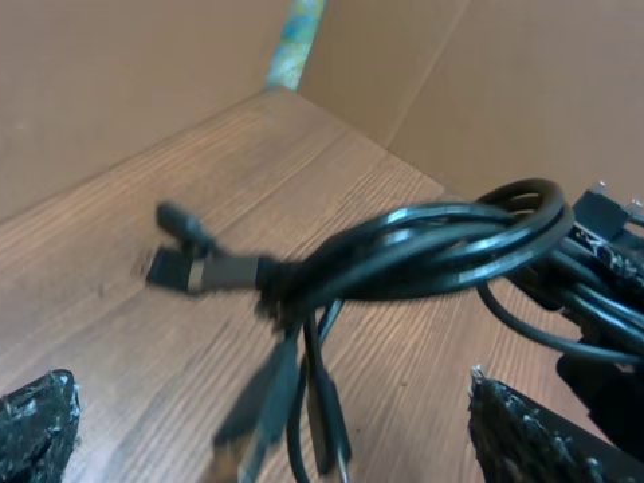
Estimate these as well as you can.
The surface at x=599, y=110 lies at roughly 67.3 cm from the camera.
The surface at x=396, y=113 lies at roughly 81.3 cm from the camera.
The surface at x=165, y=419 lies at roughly 38.2 cm from the camera.
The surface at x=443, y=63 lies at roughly 73.9 cm from the camera.
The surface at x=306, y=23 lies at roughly 80.8 cm from the camera.
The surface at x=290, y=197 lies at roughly 65.0 cm from the camera.
